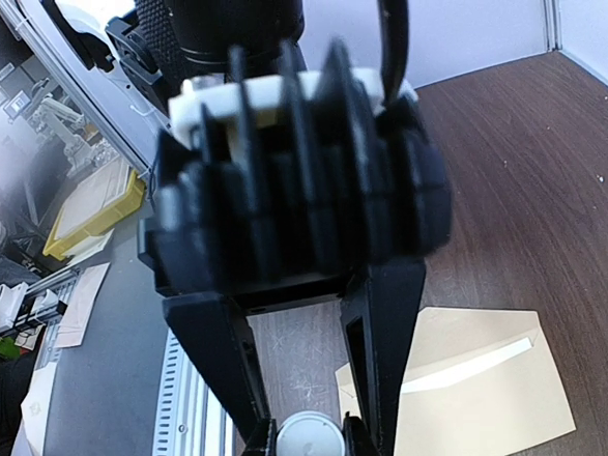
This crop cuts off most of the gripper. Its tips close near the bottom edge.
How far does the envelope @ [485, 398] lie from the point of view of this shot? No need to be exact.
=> About 28 centimetres from the camera.
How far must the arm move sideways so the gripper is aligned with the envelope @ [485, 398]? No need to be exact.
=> Close to 17 centimetres right.
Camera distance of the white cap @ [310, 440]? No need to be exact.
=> Estimated at 9 centimetres.
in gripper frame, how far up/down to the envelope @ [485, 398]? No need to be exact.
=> It's 15 centimetres down in the gripper's frame.
